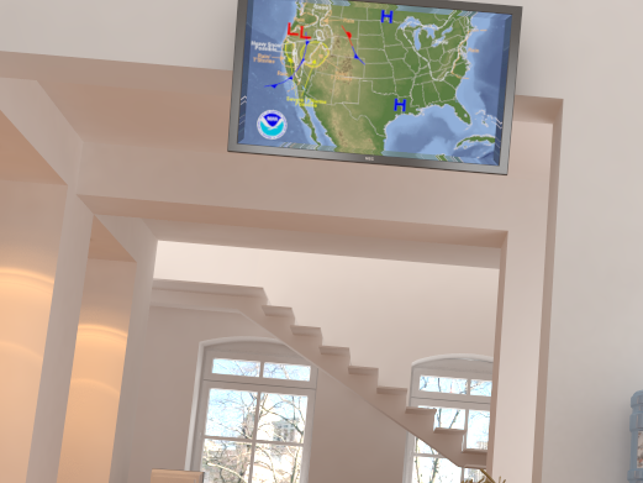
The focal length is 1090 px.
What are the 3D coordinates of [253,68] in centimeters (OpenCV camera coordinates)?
(-33, -84, 550)

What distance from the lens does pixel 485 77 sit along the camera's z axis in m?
5.41

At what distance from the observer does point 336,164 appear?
8.11 meters

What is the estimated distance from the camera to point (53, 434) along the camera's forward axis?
7.97 meters

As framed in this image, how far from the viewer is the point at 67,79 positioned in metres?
6.05

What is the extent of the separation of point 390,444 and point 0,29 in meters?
6.90

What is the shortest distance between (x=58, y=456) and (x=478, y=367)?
5301mm

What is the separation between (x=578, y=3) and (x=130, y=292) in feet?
18.3

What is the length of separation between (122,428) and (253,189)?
309 cm

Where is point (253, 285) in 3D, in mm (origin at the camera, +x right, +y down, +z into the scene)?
(-732, 488, 11976)

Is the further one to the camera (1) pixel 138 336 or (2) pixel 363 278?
(2) pixel 363 278

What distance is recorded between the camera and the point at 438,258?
10.5m

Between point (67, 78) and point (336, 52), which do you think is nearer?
point (336, 52)

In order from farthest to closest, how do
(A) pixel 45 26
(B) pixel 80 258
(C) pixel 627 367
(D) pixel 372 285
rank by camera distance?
1. (D) pixel 372 285
2. (B) pixel 80 258
3. (A) pixel 45 26
4. (C) pixel 627 367

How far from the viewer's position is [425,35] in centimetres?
544

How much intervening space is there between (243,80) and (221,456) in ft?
29.0

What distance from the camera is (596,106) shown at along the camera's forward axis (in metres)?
5.53

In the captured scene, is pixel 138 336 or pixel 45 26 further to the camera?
pixel 138 336

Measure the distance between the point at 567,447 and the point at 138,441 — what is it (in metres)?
7.29

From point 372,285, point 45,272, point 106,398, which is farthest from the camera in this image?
point 372,285

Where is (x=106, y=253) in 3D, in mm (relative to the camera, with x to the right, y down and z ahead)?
(-1894, 119, 9898)

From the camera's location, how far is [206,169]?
8153 millimetres

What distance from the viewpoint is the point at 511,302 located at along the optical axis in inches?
306
